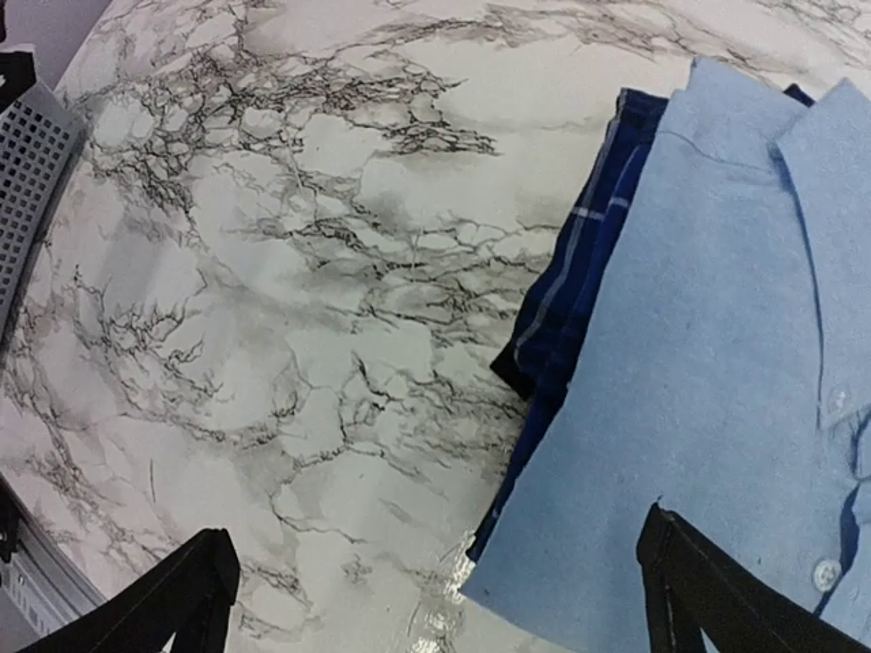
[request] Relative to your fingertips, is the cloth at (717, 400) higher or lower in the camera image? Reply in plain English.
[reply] In the camera image, the cloth at (717, 400) appears higher than the fingertips.
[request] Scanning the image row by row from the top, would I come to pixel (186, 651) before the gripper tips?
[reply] No.
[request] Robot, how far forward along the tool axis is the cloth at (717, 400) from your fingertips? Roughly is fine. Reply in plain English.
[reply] Projected onto the approach axis, the distance from the fingertips to the cloth at (717, 400) comes to 37 millimeters.
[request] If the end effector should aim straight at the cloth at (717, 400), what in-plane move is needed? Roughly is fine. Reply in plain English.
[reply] To center the cloth at (717, 400) on the tool axis, the gripper moves 88 millimeters to the right and 13 millimeters up.
